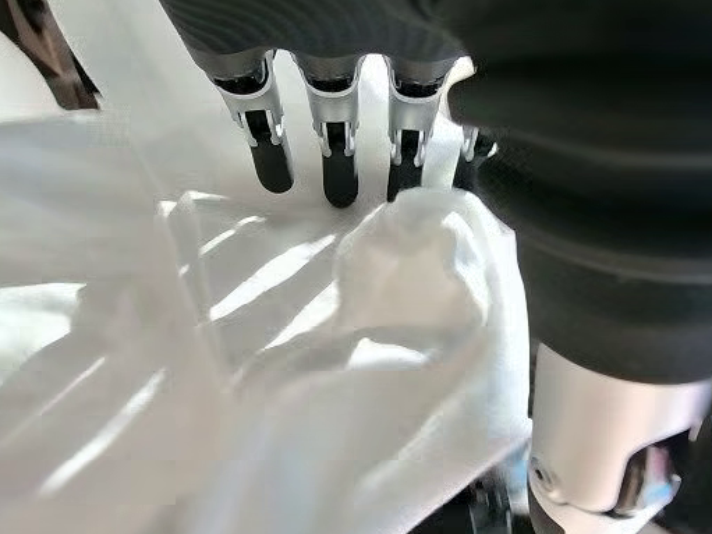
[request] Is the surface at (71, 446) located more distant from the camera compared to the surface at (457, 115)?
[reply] yes
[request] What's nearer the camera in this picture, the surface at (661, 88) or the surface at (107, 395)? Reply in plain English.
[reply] Looks like the surface at (661, 88).
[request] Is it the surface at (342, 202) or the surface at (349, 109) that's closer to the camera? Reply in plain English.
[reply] Looks like the surface at (349, 109).
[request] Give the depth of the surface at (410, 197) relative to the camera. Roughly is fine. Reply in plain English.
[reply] Maybe 5 inches.
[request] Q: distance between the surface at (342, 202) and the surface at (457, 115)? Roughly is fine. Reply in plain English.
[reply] Roughly 4 inches in a straight line.
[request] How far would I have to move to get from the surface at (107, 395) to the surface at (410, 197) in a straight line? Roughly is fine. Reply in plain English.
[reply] Roughly 5 inches.
